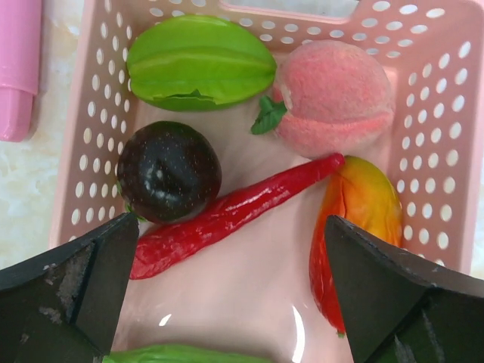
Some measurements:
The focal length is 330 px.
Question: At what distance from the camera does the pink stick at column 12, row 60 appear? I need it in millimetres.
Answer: About 222 millimetres

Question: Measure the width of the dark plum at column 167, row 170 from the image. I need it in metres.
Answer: About 0.061 metres

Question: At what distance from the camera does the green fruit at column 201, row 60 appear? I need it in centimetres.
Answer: About 20.1 centimetres

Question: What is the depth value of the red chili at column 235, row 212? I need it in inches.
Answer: About 8.6 inches

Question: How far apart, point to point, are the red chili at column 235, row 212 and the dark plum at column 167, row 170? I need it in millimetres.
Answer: About 57 millimetres

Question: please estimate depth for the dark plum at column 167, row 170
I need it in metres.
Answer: About 0.185 metres

